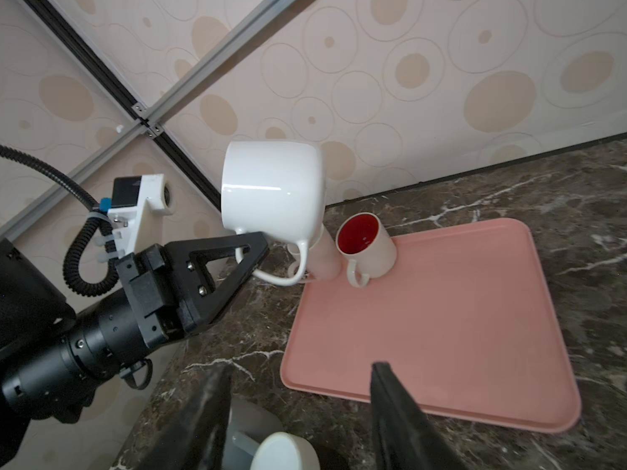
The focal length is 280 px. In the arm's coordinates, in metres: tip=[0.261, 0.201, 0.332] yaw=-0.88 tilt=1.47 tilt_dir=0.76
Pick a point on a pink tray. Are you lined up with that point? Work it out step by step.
Pink tray: pixel (457, 319)
Where the gripper would land if it went straight down: below the picture
Error right in the picture ≈ 0.058 m
Error up in the picture ≈ 0.194 m
Picture right, in the arm's axes = (cos(yaw), sin(yaw)) = (cos(-0.88), sin(-0.88)) = (0.637, -0.771)
Picture up, in the arm's axes = (-sin(yaw), cos(yaw)) = (0.771, 0.637)
Move = error right × picture right + error up × picture up = 0.058 × (0.637, -0.771) + 0.194 × (0.771, 0.637) = (0.187, 0.079) m
New position = tip + move = (0.261, 0.201) + (0.187, 0.079) = (0.448, 0.280) m
Distance to move = √(0.187² + 0.079²) = 0.203 m
Lined up (within 0.02 m)? 0.203 ≥ 0.02, so no
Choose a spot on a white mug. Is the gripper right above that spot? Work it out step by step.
White mug: pixel (273, 174)
Where the gripper would land if it went straight down: below the picture
Error right in the picture ≈ -0.019 m
Error up in the picture ≈ 0.159 m
Picture right, in the arm's axes = (cos(yaw), sin(yaw)) = (cos(-0.88), sin(-0.88)) = (0.637, -0.771)
Picture up, in the arm's axes = (-sin(yaw), cos(yaw)) = (0.771, 0.637)
Move = error right × picture right + error up × picture up = -0.019 × (0.637, -0.771) + 0.159 × (0.771, 0.637) = (0.110, 0.116) m
New position = tip + move = (0.261, 0.201) + (0.110, 0.116) = (0.371, 0.317) m
Distance to move = √(0.110² + 0.116²) = 0.160 m
Lined up (within 0.02 m)? 0.160 ≥ 0.02, so no
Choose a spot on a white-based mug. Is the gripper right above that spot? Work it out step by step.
White-based mug: pixel (323, 266)
Where the gripper would land if it went straight down: below the picture
Error right in the picture ≈ -0.107 m
Error up in the picture ≈ 0.339 m
Picture right, in the arm's axes = (cos(yaw), sin(yaw)) = (cos(-0.88), sin(-0.88)) = (0.637, -0.771)
Picture up, in the arm's axes = (-sin(yaw), cos(yaw)) = (0.771, 0.637)
Move = error right × picture right + error up × picture up = -0.107 × (0.637, -0.771) + 0.339 × (0.771, 0.637) = (0.193, 0.298) m
New position = tip + move = (0.261, 0.201) + (0.193, 0.298) = (0.454, 0.499) m
Distance to move = √(0.193² + 0.298²) = 0.355 m
Lined up (within 0.02 m)? 0.355 ≥ 0.02, so no
